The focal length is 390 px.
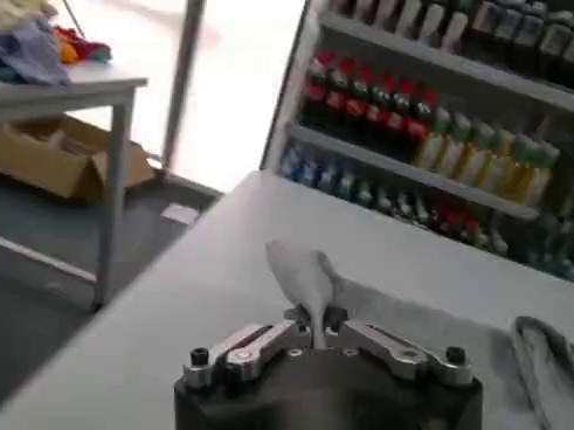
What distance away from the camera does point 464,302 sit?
420mm

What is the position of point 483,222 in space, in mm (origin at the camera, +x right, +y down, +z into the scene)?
(764, 30, 1484)

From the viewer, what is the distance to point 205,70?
1933mm

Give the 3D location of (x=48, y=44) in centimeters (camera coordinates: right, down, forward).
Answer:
(-45.2, -32.2, 73.6)

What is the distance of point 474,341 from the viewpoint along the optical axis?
0.345 meters

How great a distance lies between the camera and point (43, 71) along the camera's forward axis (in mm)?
689

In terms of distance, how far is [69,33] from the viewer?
0.997 meters

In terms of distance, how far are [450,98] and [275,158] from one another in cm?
71.8

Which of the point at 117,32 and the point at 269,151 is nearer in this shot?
the point at 269,151

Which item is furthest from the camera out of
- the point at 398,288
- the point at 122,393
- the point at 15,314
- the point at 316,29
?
the point at 316,29

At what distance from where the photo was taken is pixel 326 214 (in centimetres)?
53.1

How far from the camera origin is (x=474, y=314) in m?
0.403

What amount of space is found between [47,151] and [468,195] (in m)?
1.692

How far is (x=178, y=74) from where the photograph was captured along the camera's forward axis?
1941mm

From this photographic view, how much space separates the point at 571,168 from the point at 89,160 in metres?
1.824

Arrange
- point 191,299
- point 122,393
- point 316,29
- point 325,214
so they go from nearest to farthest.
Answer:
point 122,393 < point 191,299 < point 325,214 < point 316,29

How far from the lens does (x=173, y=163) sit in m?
2.126

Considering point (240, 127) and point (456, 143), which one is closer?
point (456, 143)

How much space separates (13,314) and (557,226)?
1.642 m

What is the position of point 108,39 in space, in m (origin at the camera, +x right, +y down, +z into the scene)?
(-0.917, -0.902, 1.992)

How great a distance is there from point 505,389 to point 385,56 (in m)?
1.395

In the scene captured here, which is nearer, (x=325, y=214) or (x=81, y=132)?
(x=325, y=214)

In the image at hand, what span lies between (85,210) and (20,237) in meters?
0.315
